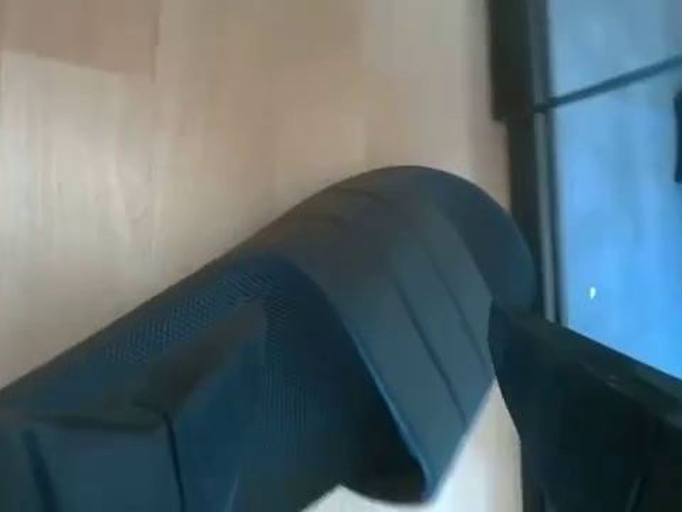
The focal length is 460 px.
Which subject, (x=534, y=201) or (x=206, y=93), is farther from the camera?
(x=534, y=201)

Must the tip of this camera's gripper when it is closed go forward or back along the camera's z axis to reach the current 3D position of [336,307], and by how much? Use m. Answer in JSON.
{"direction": "forward", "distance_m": 0.040}

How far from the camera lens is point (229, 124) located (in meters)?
0.183

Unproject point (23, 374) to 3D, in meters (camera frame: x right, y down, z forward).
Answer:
(-0.099, 0.037, 0.140)

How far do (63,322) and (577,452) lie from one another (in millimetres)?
148

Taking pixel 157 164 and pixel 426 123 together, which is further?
pixel 426 123

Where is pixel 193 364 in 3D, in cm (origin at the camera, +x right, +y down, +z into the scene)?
(-2.4, 1.8, 7.5)

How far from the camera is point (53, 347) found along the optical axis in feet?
0.476

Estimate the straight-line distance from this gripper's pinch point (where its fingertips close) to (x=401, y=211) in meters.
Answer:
0.084

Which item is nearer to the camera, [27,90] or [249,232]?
[27,90]

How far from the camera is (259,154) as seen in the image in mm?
189

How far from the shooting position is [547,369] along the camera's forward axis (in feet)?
0.263

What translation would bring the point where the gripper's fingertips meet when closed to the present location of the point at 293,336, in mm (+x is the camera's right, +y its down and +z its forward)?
(-24, 8, 46)

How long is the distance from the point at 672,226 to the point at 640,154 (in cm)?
40.0

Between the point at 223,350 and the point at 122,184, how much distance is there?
0.104 meters

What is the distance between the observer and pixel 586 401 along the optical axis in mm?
70

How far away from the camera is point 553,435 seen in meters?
0.078

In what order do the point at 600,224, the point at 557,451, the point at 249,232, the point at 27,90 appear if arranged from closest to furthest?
1. the point at 557,451
2. the point at 27,90
3. the point at 249,232
4. the point at 600,224

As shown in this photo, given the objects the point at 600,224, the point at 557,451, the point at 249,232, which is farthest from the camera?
the point at 600,224

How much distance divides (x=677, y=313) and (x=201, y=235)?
249.5 cm

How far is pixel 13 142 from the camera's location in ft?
0.470

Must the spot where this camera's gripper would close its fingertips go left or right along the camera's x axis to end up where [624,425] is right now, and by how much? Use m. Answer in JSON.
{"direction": "right", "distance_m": 0.031}

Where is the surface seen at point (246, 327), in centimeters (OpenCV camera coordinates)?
(-2.0, 1.5, 9.7)

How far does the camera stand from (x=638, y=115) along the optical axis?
79.91 inches

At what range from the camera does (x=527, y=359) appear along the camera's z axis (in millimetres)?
86

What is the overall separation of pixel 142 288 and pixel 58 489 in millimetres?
129
